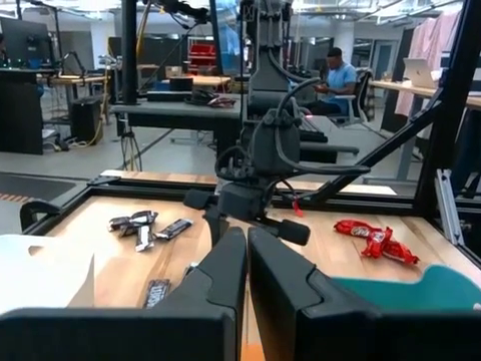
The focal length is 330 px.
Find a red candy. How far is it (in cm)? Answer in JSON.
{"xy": [382, 246], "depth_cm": 53.1}
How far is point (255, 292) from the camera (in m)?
0.092
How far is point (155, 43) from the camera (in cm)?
474.9
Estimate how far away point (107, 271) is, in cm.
47.5
